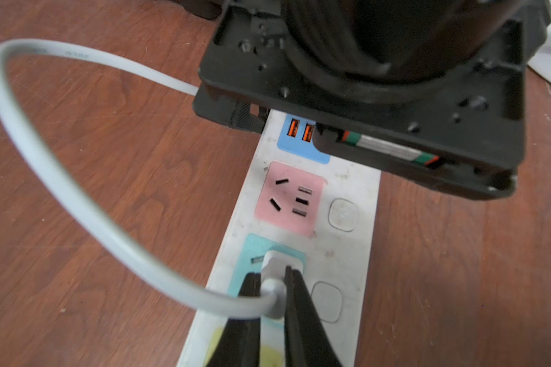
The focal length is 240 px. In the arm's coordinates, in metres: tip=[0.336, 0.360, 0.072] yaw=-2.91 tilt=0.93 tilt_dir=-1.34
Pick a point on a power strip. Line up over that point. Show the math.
Power strip: at (331, 250)
Going straight down, the gripper lands at: (278, 288)
Error right in the picture ≈ 0.029 m
Error up in the picture ≈ 0.016 m
Picture right, in the arm's axes = (cos(yaw), sin(yaw)) = (cos(-2.91), sin(-2.91)) = (-0.973, -0.230)
Picture up, in the arm's axes = (-sin(yaw), cos(yaw)) = (0.230, -0.973)
Move = error right × picture right + error up × picture up = 0.029 × (-0.973, -0.230) + 0.016 × (0.230, -0.973) = (-0.025, -0.022) m
Target = tip + move = (0.336, 0.360) + (-0.025, -0.022) = (0.311, 0.338) m
Length of the move = √((-0.025)² + (-0.022)²) = 0.033 m
Lined up before the move (within 0.02 m)? 0.033 ≥ 0.02, so no
